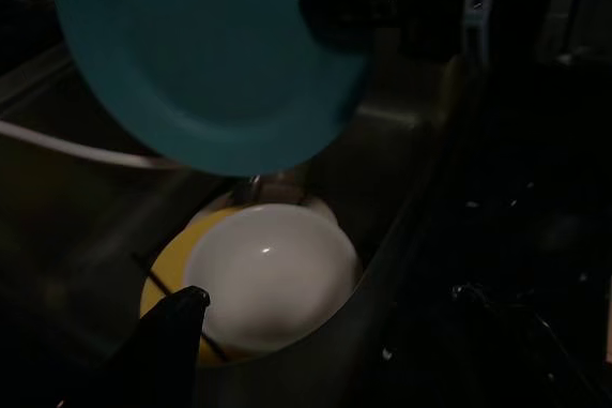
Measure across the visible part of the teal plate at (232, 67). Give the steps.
Actual span: about 18.4 cm
Opposite edges: (79, 67), (365, 67)
Apparent span = 365 - 79 = 286 px
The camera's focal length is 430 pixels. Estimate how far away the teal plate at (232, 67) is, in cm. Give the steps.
Depth = focal length * actual span / apparent span = 430 * 18.4 / 286 = 27.7 cm
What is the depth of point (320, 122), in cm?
28.0
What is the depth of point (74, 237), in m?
0.425
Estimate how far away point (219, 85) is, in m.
0.287
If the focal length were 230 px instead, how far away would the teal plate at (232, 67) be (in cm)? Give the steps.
Depth = focal length * actual span / apparent span = 230 * 18.4 / 286 = 14.8 cm
